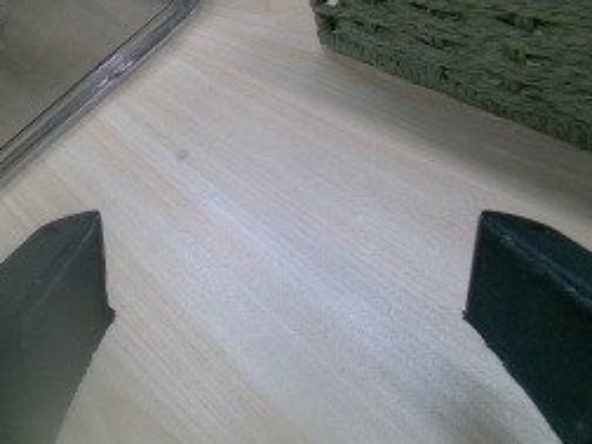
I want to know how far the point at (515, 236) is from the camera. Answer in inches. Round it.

roughly 3 in

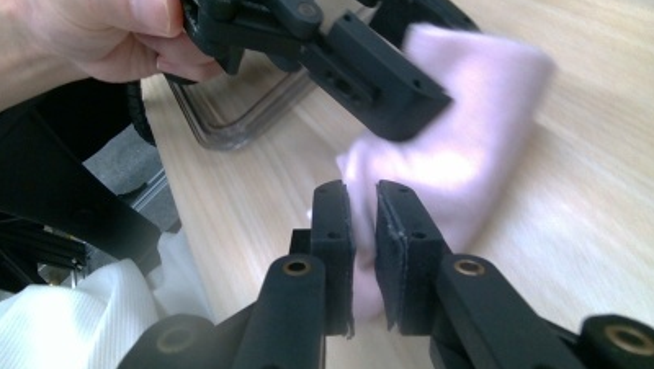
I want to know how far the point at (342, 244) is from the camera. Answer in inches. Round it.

roughly 3 in

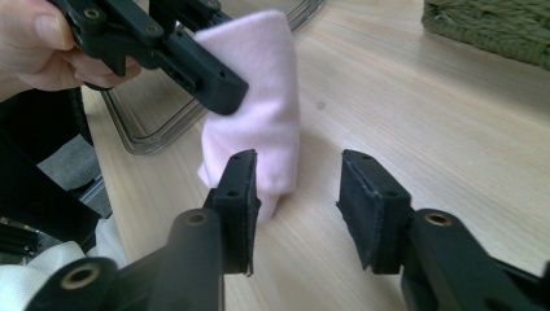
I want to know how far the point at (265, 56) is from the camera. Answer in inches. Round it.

roughly 5 in

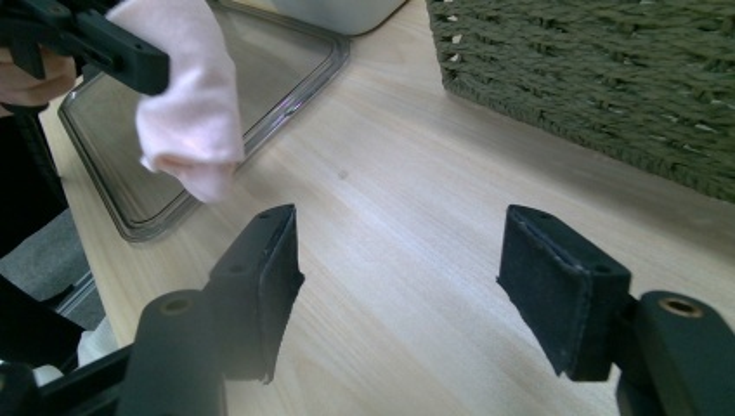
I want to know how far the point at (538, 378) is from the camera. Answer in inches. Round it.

roughly 5 in

